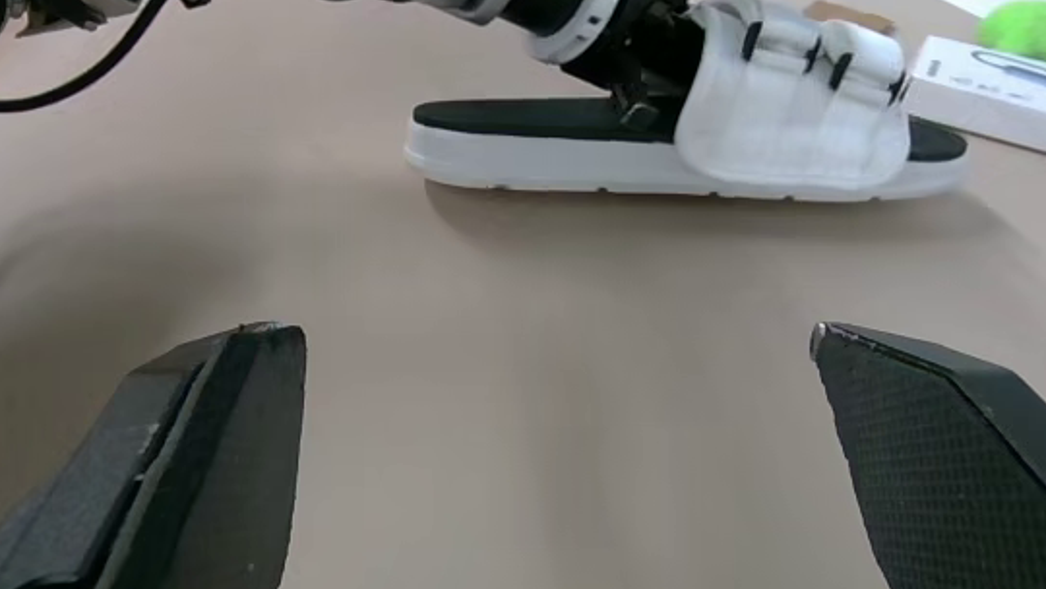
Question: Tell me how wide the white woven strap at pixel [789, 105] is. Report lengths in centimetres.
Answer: 6.8 cm.

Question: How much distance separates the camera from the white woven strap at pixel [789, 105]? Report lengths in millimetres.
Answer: 317 mm.

